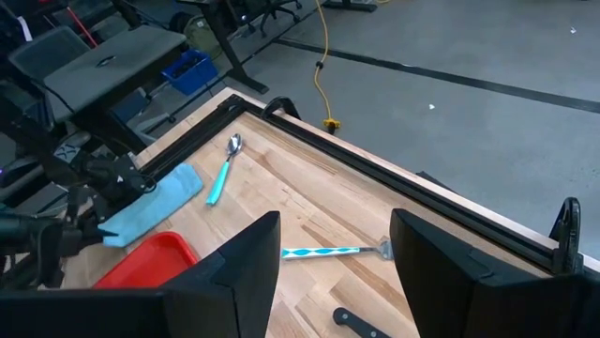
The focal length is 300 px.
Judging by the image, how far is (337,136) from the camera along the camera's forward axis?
193.7 centimetres

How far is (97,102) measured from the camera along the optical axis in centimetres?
91.9

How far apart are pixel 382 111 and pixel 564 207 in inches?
65.38

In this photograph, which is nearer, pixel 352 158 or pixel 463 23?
pixel 352 158

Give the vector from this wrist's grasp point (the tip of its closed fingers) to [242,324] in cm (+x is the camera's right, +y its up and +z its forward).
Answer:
(-2.4, -1.4, -4.6)

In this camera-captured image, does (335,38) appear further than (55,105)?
Yes

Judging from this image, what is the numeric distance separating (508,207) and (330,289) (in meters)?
1.17

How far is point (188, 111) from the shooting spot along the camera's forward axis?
283.8 centimetres

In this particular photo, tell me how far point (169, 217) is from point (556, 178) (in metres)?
1.49

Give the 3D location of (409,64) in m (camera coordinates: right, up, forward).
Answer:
(0.748, 0.757, 2.192)

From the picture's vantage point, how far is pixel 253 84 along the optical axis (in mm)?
2755

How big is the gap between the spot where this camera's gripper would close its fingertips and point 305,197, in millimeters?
436

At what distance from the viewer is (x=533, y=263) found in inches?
13.86

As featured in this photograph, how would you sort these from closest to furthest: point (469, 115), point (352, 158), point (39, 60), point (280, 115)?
point (352, 158)
point (280, 115)
point (469, 115)
point (39, 60)

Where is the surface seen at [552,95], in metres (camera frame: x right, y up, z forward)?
(1.281, 0.383, 1.565)

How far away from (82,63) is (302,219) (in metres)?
1.20

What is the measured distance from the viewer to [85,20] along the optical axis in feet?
10.17

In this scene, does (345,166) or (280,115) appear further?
(280,115)

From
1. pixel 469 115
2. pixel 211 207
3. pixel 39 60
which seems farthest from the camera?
pixel 39 60

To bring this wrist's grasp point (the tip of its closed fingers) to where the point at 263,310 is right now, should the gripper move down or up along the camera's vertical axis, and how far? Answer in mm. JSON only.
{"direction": "down", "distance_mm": 19}

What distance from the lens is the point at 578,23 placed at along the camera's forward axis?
1854 millimetres

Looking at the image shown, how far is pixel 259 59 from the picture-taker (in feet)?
10.31

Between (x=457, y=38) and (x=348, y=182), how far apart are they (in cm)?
217.0

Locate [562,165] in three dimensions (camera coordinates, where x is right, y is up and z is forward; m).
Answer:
(1.110, 0.016, 1.302)

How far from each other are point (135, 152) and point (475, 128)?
1.60m

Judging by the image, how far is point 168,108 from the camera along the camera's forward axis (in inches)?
117.55

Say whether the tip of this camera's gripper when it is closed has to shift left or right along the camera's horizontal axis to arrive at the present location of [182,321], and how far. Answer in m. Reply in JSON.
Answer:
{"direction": "left", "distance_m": 0.027}
